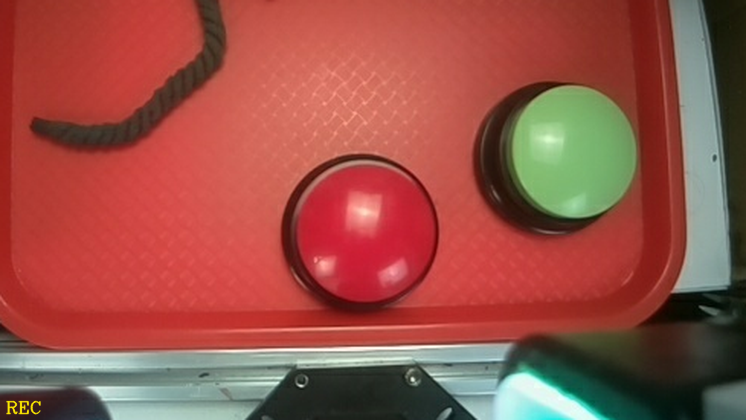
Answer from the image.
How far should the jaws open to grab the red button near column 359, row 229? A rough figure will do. 8 cm
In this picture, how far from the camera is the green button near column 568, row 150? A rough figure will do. 26 cm
